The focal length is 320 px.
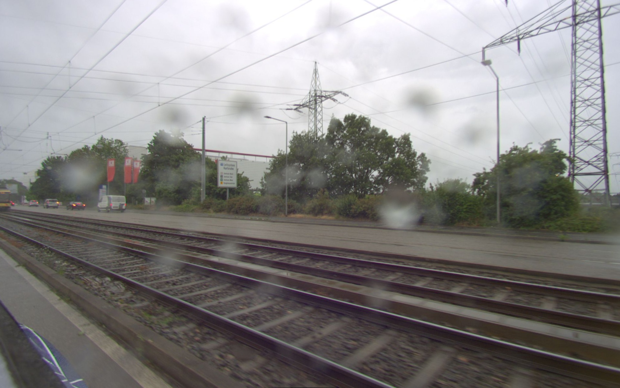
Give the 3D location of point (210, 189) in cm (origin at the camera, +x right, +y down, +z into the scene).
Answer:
(-1325, -46, 4481)

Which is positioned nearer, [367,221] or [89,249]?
[89,249]

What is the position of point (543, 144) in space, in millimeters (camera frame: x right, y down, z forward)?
(18748, -3706, 25300)

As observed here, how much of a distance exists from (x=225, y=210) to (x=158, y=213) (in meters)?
15.5

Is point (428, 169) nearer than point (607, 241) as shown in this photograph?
No

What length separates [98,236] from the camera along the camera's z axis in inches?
534

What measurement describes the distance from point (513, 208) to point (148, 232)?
19.1 m

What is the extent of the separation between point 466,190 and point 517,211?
351cm

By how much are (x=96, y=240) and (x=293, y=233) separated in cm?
860

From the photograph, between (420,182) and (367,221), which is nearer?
(367,221)

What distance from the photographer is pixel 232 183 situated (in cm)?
3691

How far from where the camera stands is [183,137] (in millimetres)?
61488

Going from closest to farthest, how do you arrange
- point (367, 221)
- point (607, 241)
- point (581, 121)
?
1. point (607, 241)
2. point (367, 221)
3. point (581, 121)

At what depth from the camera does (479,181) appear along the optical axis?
18795mm

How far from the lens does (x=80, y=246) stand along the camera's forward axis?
454 inches

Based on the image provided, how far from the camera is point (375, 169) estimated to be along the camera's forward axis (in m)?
31.0

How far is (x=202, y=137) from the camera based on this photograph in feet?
131

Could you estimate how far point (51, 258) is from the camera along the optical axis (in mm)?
8795

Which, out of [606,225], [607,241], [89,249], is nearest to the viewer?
[89,249]

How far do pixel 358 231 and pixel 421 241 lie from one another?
5.41 m

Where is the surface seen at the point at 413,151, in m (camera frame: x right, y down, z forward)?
(11.68, -4.35, 34.61)

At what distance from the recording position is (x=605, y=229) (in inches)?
601

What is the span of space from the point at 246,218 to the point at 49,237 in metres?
18.8
